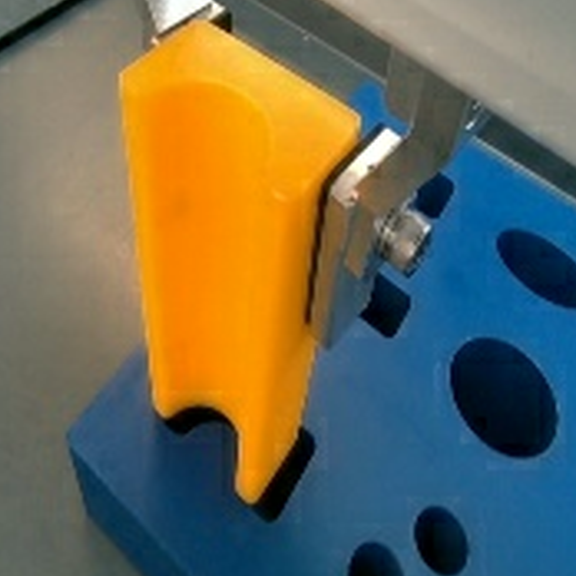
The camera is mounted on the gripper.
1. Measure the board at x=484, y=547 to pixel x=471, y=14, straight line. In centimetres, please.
roughly 15 cm
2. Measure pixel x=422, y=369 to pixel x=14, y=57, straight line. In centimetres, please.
roughly 32 cm
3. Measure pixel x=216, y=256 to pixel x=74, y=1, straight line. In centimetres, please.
roughly 34 cm
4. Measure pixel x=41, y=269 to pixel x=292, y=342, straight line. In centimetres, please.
roughly 19 cm
